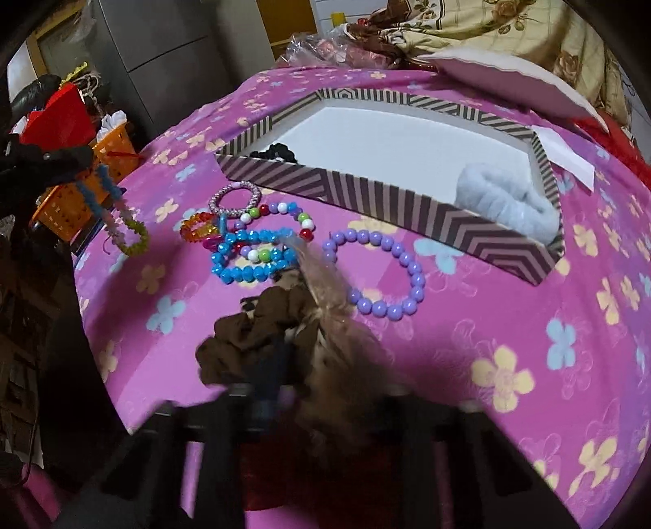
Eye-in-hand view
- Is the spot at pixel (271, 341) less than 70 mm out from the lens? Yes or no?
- No.
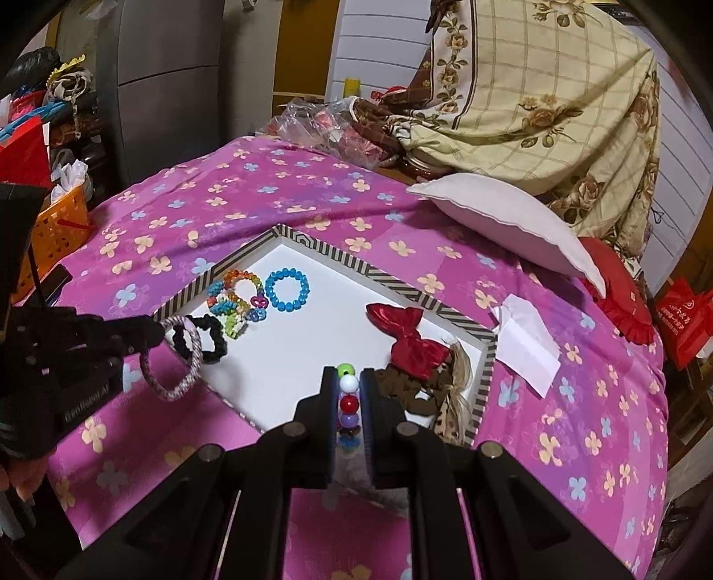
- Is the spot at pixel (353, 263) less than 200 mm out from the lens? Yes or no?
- No.
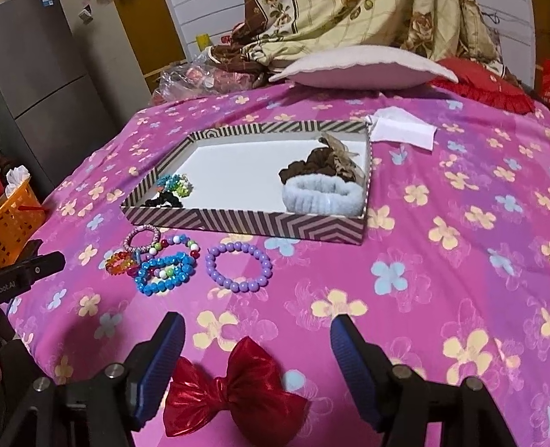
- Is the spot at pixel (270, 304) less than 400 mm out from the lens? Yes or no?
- Yes.
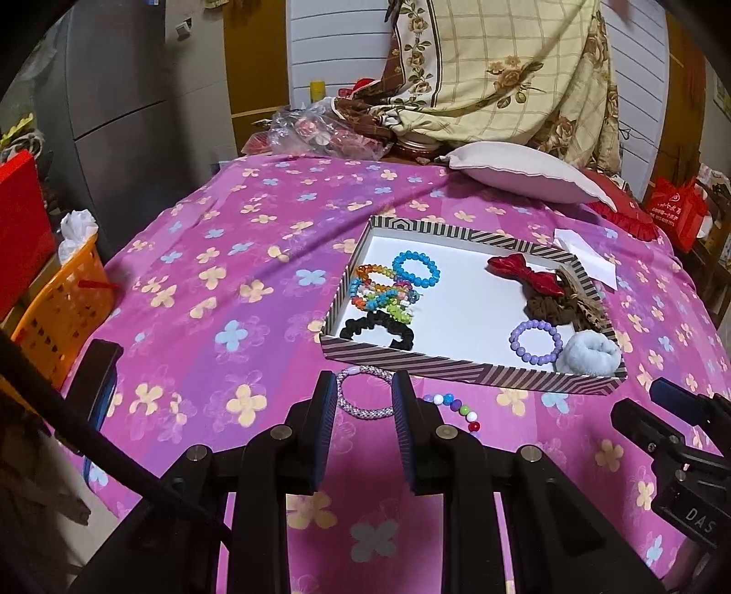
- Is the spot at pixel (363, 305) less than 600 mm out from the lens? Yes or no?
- Yes.
